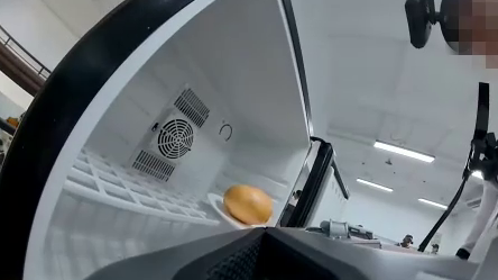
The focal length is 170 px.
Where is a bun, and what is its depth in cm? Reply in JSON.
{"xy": [248, 202], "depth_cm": 31.0}
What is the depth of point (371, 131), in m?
3.73
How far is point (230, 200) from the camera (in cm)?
31.3
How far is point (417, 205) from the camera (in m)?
4.38
